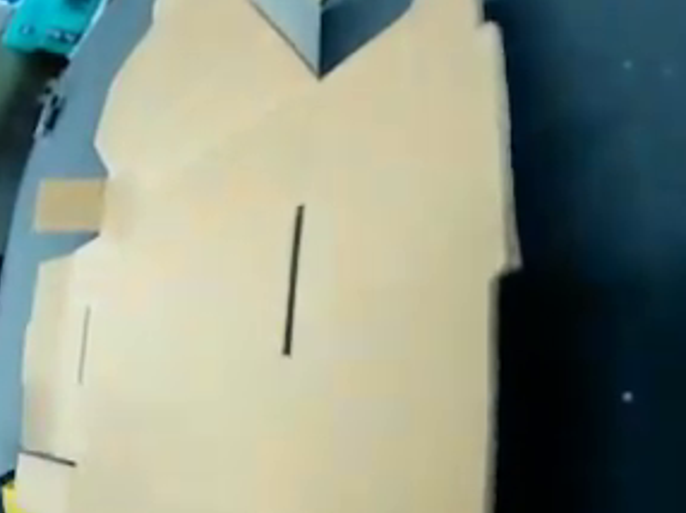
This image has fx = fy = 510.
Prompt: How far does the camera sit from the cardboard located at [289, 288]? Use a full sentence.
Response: The cardboard located at [289, 288] has a depth from the camera of 14.0 centimetres.

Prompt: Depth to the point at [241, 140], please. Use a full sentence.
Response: The point at [241, 140] is at a depth of 18.4 centimetres.

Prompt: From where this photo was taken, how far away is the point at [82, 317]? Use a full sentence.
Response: In this image, the depth of the point at [82, 317] is roughly 27.8 centimetres.

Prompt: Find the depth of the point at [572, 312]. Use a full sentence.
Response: Measured from the camera, the point at [572, 312] is 8.4 centimetres away.

